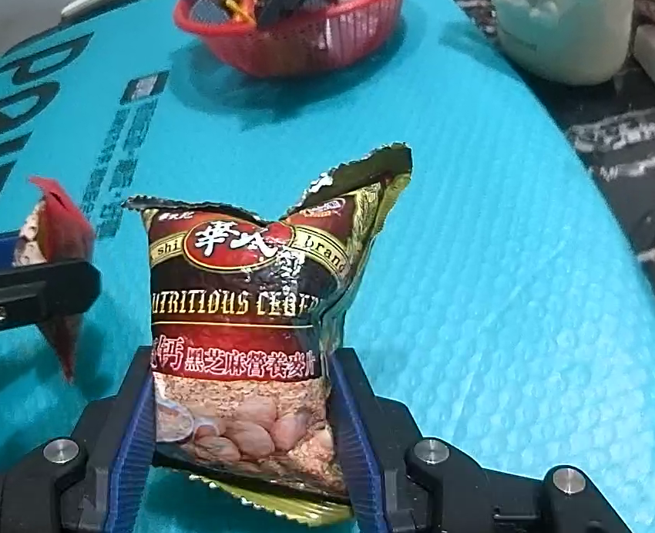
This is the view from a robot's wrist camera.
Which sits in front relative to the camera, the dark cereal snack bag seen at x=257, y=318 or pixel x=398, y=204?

The dark cereal snack bag seen at x=257, y=318

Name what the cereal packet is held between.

The two gripper fingers

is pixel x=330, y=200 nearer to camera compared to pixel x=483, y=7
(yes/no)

Yes

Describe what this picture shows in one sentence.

A gripper with black and blue fingers holds a small dark red and gold packet of cereal above a bright turquoise textured surface, with a red basket and a whitish container in the background.

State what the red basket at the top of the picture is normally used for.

Holding or storing small items

